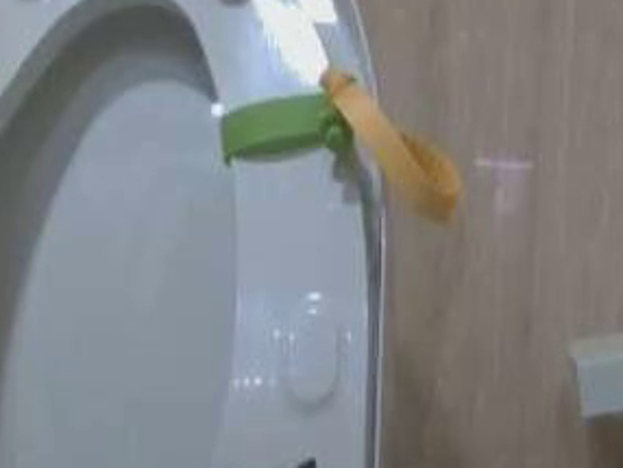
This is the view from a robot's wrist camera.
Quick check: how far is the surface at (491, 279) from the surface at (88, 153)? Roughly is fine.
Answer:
37 centimeters
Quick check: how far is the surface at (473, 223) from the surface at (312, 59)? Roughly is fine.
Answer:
30 centimeters
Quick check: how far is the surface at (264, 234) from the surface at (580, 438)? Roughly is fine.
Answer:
39 centimeters
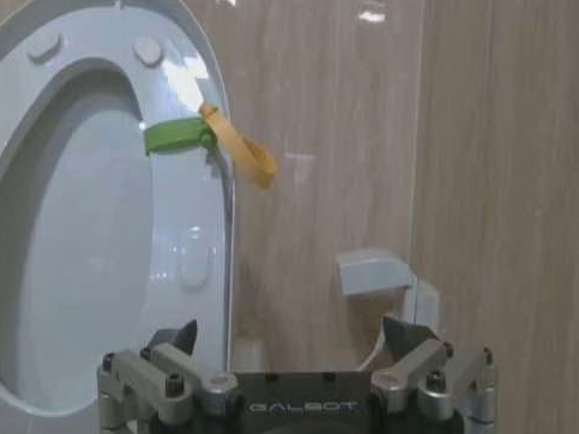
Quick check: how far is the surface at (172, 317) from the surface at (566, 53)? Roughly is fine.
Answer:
42 centimeters
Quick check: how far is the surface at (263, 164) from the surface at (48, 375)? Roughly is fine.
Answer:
31 centimeters
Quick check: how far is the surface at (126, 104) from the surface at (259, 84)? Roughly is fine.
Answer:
30 centimeters
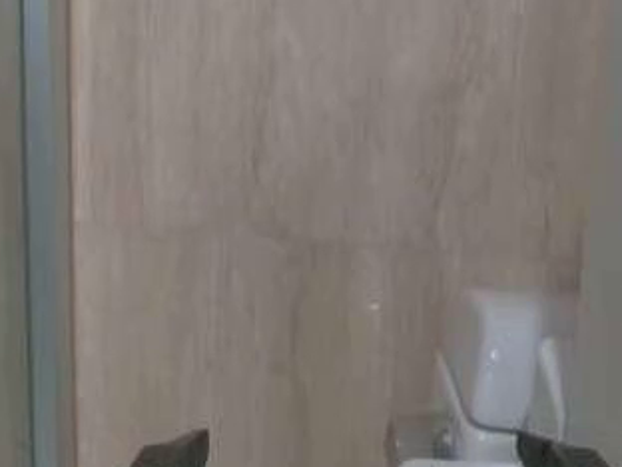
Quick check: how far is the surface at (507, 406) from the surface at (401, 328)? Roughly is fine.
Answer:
19 centimeters
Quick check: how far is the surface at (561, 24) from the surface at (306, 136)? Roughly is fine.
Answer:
26 centimeters
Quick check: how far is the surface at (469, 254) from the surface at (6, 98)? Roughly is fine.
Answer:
45 centimeters
